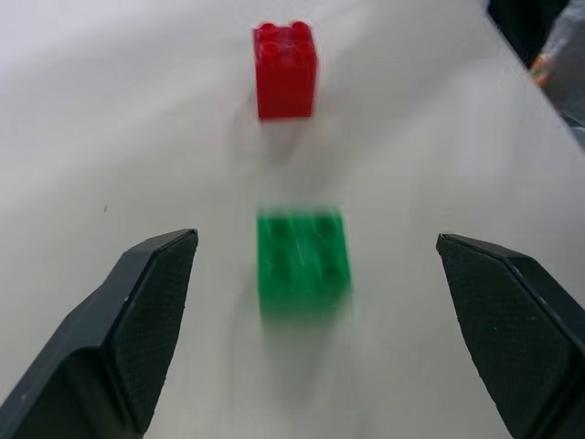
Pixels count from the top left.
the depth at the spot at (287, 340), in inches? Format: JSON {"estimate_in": 5}
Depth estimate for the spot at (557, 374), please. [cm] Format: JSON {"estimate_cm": 6}
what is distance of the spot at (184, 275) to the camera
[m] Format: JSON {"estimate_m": 0.09}
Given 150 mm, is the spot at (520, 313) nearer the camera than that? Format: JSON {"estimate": true}
